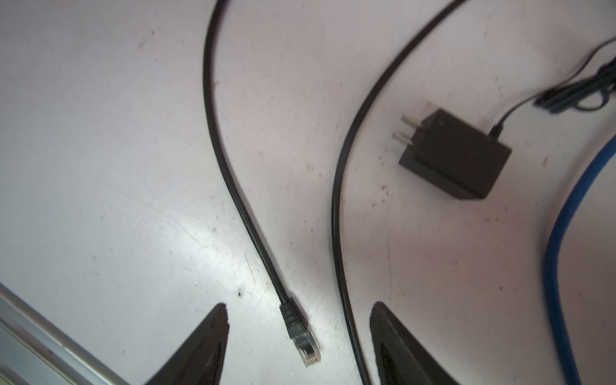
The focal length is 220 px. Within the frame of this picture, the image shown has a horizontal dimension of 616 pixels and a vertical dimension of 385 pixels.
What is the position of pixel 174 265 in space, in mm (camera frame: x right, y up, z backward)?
(-92, -52, -165)

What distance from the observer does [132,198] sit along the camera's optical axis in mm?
169

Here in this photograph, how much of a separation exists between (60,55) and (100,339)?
216mm

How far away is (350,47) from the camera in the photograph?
163mm

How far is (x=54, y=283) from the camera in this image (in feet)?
0.558

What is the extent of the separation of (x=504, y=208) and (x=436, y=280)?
6.8 centimetres

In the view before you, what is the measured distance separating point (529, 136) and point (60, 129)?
1.172 ft

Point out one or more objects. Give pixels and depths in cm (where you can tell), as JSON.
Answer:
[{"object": "black power adapter", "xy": [457, 155], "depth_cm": 13.1}, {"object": "blue Ethernet cable", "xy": [560, 233]}]

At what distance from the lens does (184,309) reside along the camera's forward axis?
0.163m

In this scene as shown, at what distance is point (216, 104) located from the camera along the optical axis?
0.167m

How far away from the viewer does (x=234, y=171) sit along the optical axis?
0.164 m

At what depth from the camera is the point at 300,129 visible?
0.163 meters

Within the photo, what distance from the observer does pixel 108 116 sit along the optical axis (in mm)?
172

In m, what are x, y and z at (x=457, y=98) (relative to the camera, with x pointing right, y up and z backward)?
(0.118, 0.064, -0.157)

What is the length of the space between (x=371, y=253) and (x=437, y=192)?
0.205 feet
